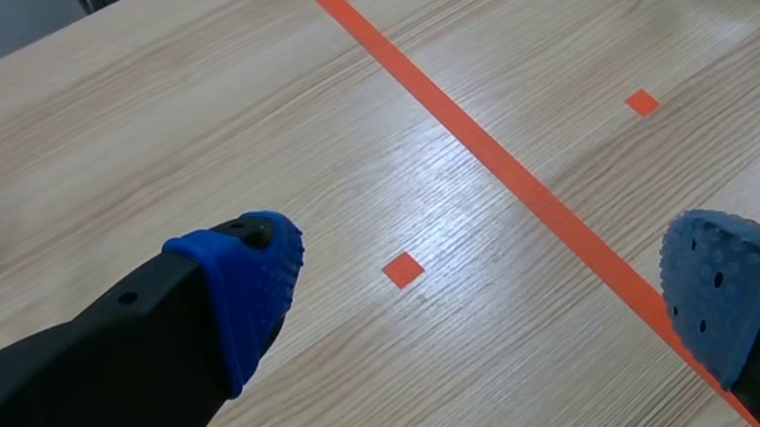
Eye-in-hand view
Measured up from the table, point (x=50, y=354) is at 27.7 centimetres.
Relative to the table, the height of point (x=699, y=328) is 22.9 centimetres.
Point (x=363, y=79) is 0.0 centimetres above the table.
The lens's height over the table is 34.1 centimetres.
